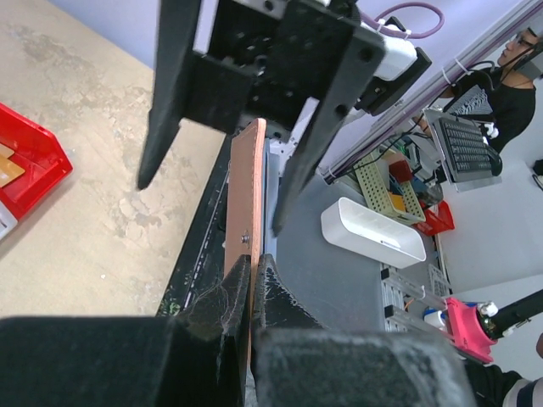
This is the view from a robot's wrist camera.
> Tell me the distance from the viewpoint to the spot at x=237, y=168.
Around 15.3cm
> delta depth the spot at x=477, y=323 vs the red bin at x=34, y=161?
Around 40.5cm
> Distance from camera: which is greater, the holder at x=248, y=182 or the spot at x=10, y=283?
The spot at x=10, y=283
